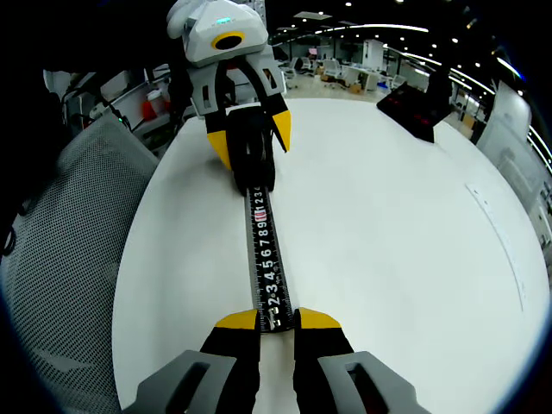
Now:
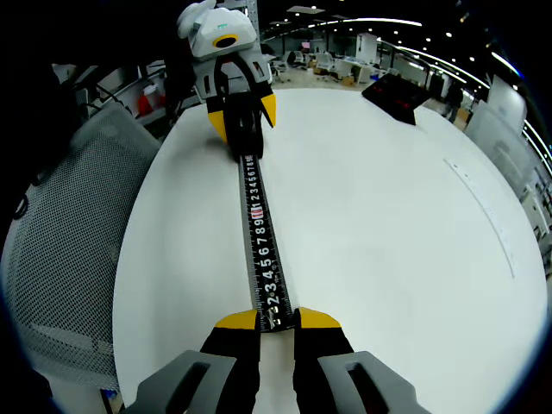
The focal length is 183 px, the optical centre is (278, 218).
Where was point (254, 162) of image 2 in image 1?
[262, 192]
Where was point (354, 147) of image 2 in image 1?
[377, 175]
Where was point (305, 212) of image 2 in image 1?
[325, 268]
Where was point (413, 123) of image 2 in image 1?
[432, 141]
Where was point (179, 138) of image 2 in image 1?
[179, 155]
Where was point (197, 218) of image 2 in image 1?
[196, 268]
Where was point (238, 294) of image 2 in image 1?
hidden
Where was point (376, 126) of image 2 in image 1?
[397, 147]
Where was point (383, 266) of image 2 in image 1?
[405, 328]
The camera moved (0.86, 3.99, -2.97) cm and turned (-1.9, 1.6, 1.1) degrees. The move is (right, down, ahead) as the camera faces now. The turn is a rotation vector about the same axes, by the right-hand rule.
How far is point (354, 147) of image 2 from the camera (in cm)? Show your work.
Match in image 1: (377, 175)
Lens distortion: too large to triangulate
Depth by eye ~ 22.9 cm
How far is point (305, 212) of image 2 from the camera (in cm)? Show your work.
Match in image 1: (325, 268)
Lens distortion: small
With the camera's turn undone = (325, 268) rotated by (1.9, -1.6, -1.1) degrees = (320, 260)
Shift in y = 260 - 212 = 48 px
Pixels from centre = 260 - 218 = 42 px
Depth = (focal length * move down - pixels from centre * move ahead) / shift = (183 * 3.99 - 42 * (-2.97)) / 48 = (730.17 - (-124.74)) / 48 = 854.91 / 48 = 17.8 cm
